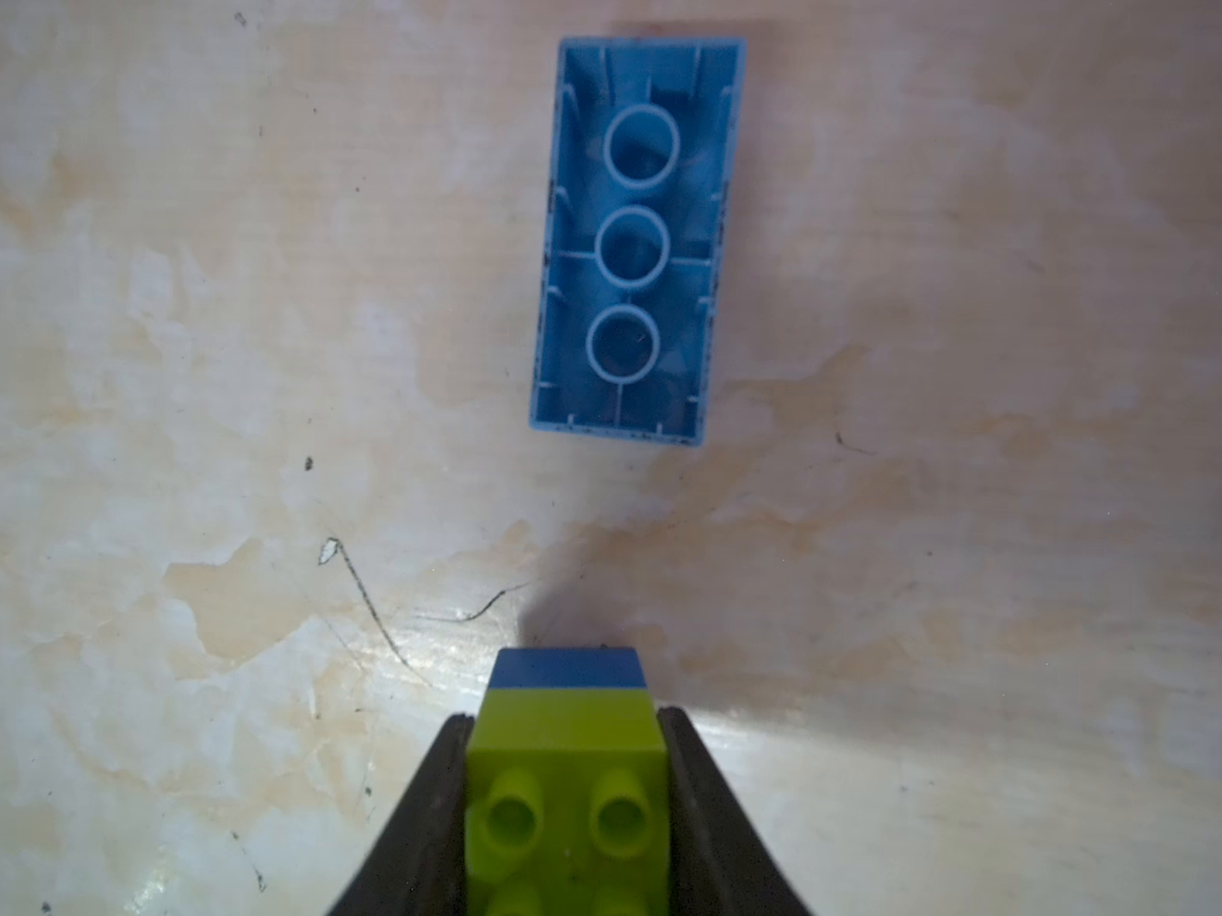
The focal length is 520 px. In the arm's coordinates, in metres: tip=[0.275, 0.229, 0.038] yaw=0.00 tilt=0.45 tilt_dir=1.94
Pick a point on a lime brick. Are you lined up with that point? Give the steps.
Lime brick: pixel (567, 772)
Spot straight below the gripper: (571, 743)
Gap right in the picture ~ 0.003 m
Gap up in the picture ~ 0.005 m (measured in the arm's xy plane; from this camera angle, the point appears below the landing spot)
Picture right, in the arm's axes = (cos(yaw), sin(yaw)) = (cos(0.00), sin(0.00)) = (1.000, 0.000)
Picture up, in the arm's axes = (-sin(yaw), cos(yaw)) = (0.000, 1.000)
Move = gap right * picture right + gap up * picture up = 0.003 * (1.000, 0.000) + 0.005 * (0.000, 1.000) = (0.003, 0.005) m
Target = tip + move = (0.275, 0.229) + (0.003, 0.005) = (0.278, 0.234) m
Distance to move = sqrt(0.003**2 + 0.005**2) = 0.006 m
Lined up (within 0.02 m)? 0.006 < 0.02, so yes
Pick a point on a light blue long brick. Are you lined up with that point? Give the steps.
Light blue long brick: pixel (636, 241)
Spot straight below the gripper: (571, 743)
Gap right in the picture ~ 0.011 m
Gap up in the picture ~ 0.086 m
Picture right, in the arm's axes = (cos(yaw), sin(yaw)) = (cos(0.00), sin(0.00)) = (1.000, 0.000)
Picture up, in the arm's axes = (-sin(yaw), cos(yaw)) = (0.000, 1.000)
Move = gap right * picture right + gap up * picture up = 0.011 * (1.000, 0.000) + 0.086 * (0.000, 1.000) = (0.011, 0.086) m
Target = tip + move = (0.275, 0.229) + (0.011, 0.086) = (0.286, 0.315) m
Distance to move = sqrt(0.011**2 + 0.086**2) = 0.087 m
Lined up (within 0.02 m)? 0.087 >= 0.02, so no
